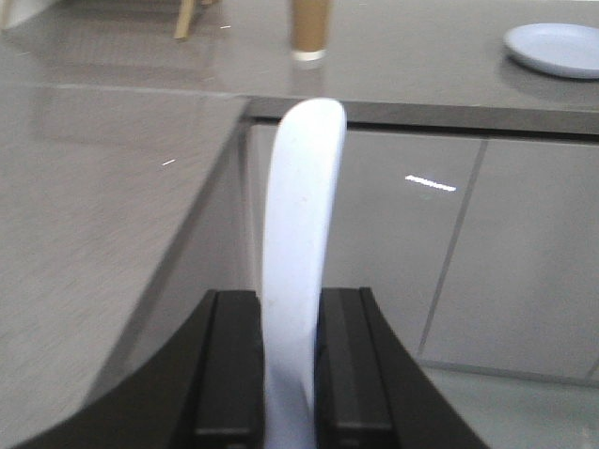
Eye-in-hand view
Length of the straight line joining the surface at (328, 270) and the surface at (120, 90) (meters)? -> 0.557 m.
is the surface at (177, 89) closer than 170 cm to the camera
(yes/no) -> Yes.
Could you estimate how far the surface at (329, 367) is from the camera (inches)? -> 3.4 in.
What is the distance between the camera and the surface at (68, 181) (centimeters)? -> 61.2 cm.
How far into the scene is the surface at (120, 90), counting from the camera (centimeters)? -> 81.5 cm.
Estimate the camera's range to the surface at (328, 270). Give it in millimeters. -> 1034 mm.
